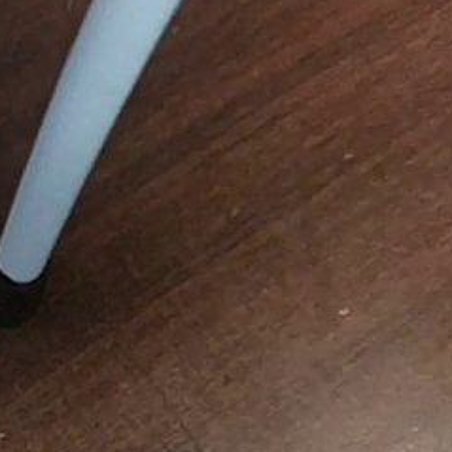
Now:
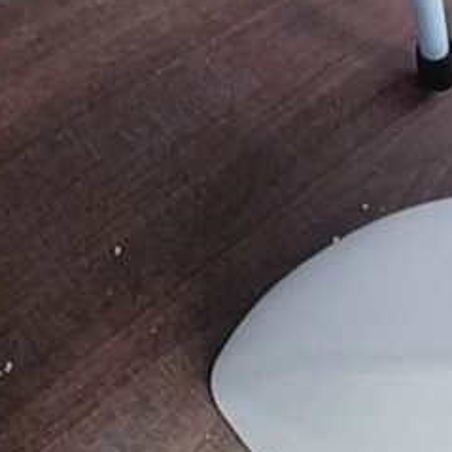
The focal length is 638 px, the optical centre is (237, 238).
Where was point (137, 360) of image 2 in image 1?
out of view
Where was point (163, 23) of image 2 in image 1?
out of view
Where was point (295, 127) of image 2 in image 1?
out of view
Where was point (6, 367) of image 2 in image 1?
out of view
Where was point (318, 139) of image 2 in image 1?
out of view
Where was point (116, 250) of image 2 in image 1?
out of view
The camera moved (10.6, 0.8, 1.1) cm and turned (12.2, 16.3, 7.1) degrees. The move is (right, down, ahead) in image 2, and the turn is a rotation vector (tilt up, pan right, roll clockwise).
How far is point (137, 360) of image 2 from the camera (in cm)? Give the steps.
In image 1: out of view, so can't triangulate
Depth ~ 20.7 cm
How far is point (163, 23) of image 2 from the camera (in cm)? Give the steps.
In image 1: out of view, so can't triangulate
Depth ~ 25.3 cm
